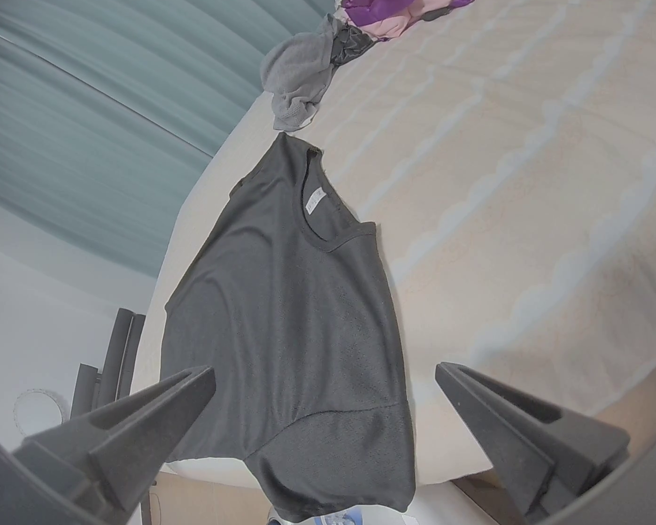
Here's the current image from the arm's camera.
Operator: Check whether the surface at (x=240, y=130) lies at a greater depth than the surface at (x=520, y=208). Yes or no?
Robot: Yes.
Operator: For the surface at (x=131, y=287) and the surface at (x=431, y=333), which is farther from the camera? Answer in a sentence.
Robot: Of the surface at (x=131, y=287) and the surface at (x=431, y=333), the one farther from the camera is the surface at (x=131, y=287).
Operator: delta depth the surface at (x=248, y=309) vs the surface at (x=365, y=375)? Answer in a sentence.
Robot: How much farther the surface at (x=248, y=309) is than the surface at (x=365, y=375) from the camera: 0.139 m.
Operator: Give me the depth of the surface at (x=365, y=448). Answer in a sentence.
Robot: The range from the camera to the surface at (x=365, y=448) is 0.134 m.
Operator: Give an estimate of the distance between the surface at (x=131, y=287) and the surface at (x=240, y=130). Answer in a sentence.
Robot: The real-world distance between the surface at (x=131, y=287) and the surface at (x=240, y=130) is approximately 2.188 m.
